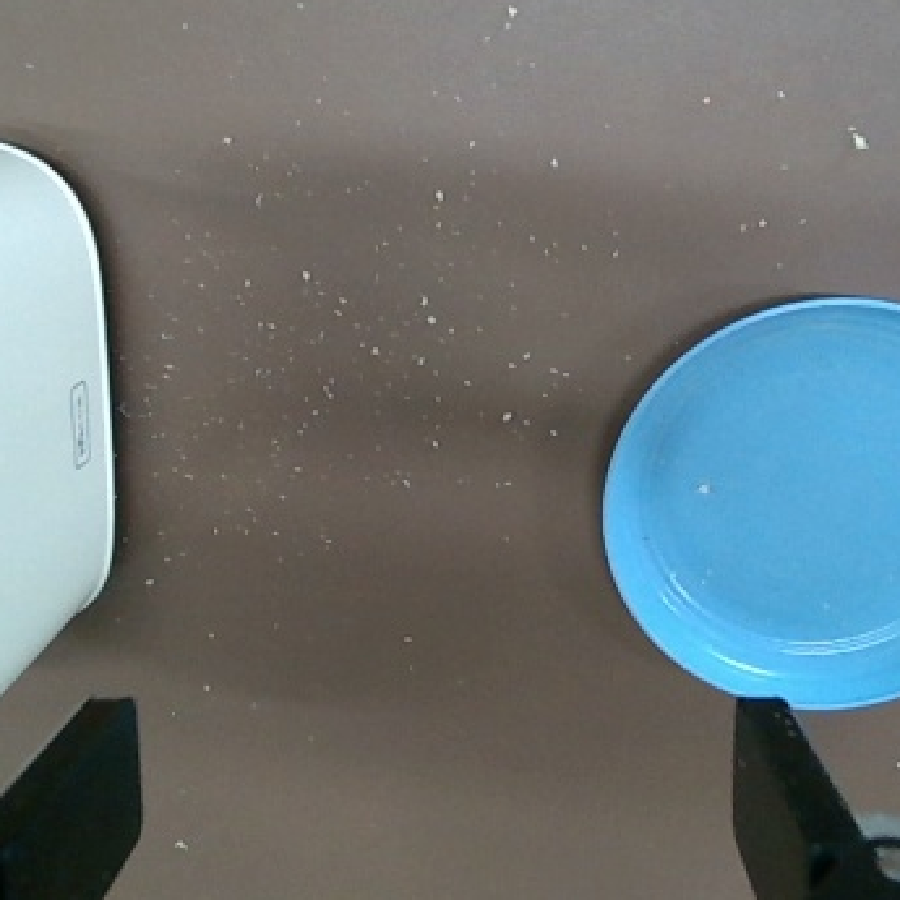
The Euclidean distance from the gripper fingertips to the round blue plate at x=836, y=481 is 13.2in.
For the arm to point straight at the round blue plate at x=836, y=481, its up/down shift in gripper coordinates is 1.1in down.
